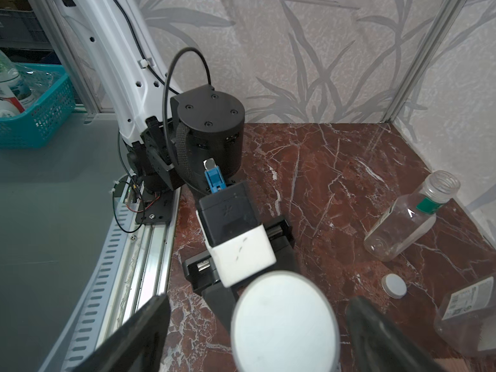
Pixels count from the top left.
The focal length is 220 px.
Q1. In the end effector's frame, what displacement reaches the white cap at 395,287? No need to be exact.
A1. Right: 26 centimeters, then down: 26 centimeters, then forward: 22 centimeters

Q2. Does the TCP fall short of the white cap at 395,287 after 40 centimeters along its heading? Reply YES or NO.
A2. NO

